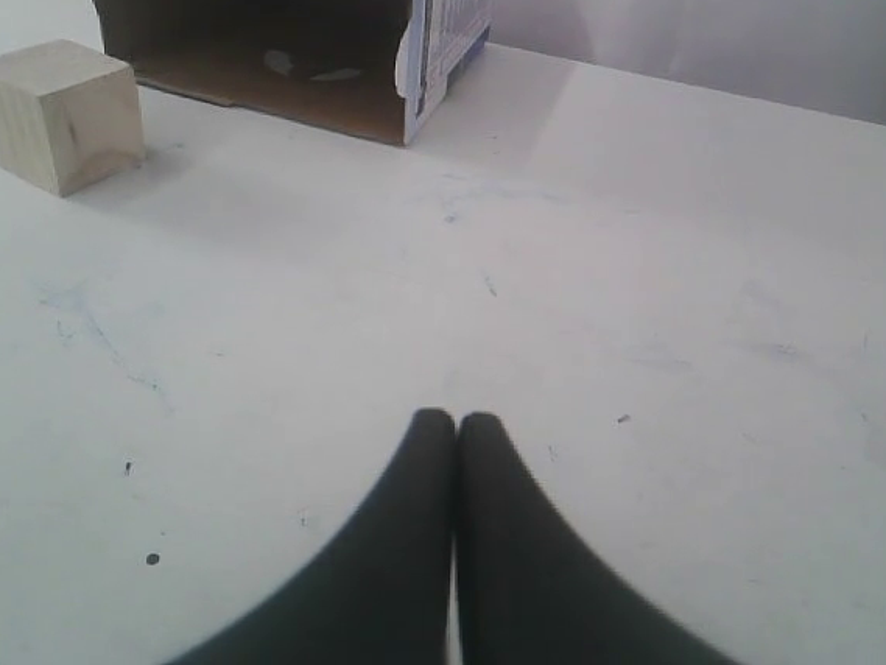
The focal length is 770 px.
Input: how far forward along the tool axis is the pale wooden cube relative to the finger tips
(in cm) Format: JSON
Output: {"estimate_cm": 32.6}
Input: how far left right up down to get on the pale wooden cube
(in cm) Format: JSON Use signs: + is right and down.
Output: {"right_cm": -21.2, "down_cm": -0.3}
